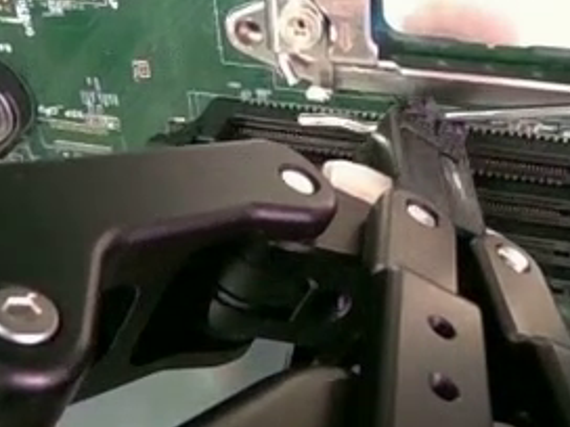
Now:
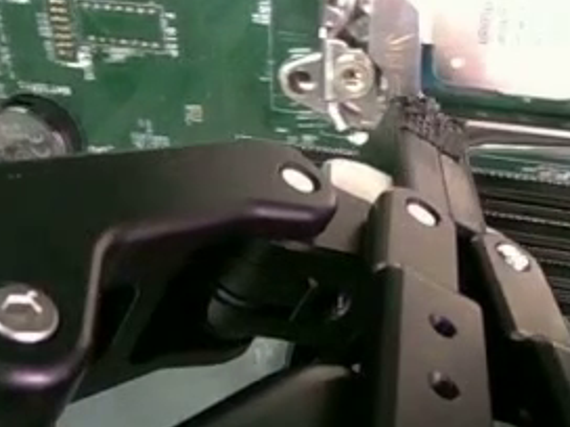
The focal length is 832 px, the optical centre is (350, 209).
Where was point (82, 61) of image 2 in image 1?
[21, 16]
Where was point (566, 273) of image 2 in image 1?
[538, 231]
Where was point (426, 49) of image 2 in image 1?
out of view
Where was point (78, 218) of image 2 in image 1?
on the gripper
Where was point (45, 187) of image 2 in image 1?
on the gripper
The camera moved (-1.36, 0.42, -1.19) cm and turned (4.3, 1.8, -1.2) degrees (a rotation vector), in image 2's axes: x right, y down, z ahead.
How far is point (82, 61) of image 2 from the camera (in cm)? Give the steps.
In image 1: (21, 16)
Lens distortion: small
Corrected for the turn = (21, 16) rotated by (-4.3, -1.8, 1.2) degrees = (-1, 72)
Parallax in x = -1 − 82 = -83 px
Pixels from centre = -1 − 350 = -351 px
Depth = (focal length × move right − pixels from centre × move ahead) ÷ parallax = (832 × (-1.36) − (-351) × (-1.19)) ÷ (-83) = (-1131.52 − 417.69) ÷ (-83) = -1549.21 ÷ (-83) = 18.7 cm
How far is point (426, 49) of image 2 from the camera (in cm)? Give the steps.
In image 1: out of view, so can't triangulate
Depth by eye ≈ 15.5 cm
